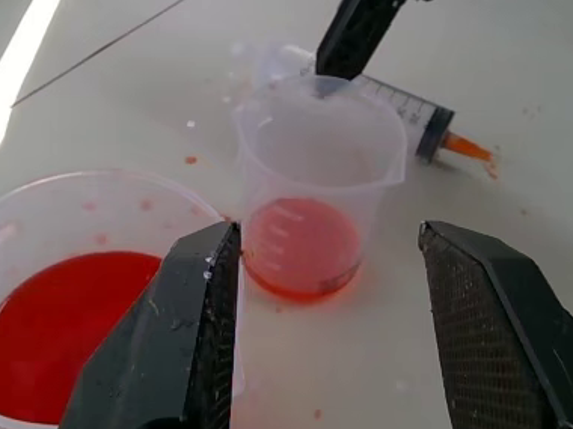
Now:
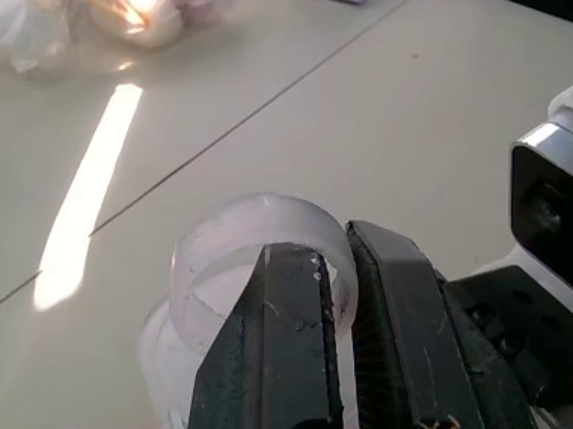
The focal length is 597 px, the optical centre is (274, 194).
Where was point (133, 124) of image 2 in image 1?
[63, 8]
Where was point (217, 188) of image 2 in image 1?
[142, 63]
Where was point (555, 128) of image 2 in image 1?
moved
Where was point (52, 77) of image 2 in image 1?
out of view
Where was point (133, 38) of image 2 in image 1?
out of view
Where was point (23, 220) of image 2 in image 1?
out of view
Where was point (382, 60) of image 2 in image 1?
out of view
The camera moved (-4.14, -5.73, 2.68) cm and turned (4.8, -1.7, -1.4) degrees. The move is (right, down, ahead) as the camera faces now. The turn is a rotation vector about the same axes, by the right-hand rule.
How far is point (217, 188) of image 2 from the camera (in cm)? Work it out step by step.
In image 1: (142, 63)
Lens distortion: small
With the camera's turn undone = (142, 63) rotated by (-4.8, 1.7, 1.4) degrees = (165, 112)
Disparity in y = 112 − 188 = -76 px
Pixels from centre = 112 − 194 = -82 px
Depth = (focal length × move down − pixels from centre × move ahead) / disparity = (597 × (-5.73) − (-82) × 2.68) / (-76) = (-3420.81 − (-219.76)) / (-76) = -3201.05 / (-76) = 42.1 cm
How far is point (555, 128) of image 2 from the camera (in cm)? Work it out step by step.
In image 1: it moved, so can't triangulate
Depth ≈ 13.8 cm
